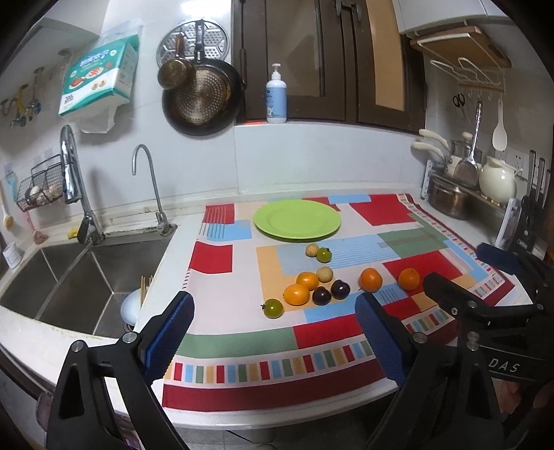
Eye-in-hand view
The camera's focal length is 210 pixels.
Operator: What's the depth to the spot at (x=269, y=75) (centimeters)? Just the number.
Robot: 52.1
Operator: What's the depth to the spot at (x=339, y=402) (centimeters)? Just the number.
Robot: 17.2
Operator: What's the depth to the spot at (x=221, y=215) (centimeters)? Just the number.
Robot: 57.6
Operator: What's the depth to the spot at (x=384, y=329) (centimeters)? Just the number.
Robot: 7.6
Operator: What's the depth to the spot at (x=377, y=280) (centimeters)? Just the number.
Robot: 30.2
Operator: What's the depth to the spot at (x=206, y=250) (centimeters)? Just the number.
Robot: 42.9
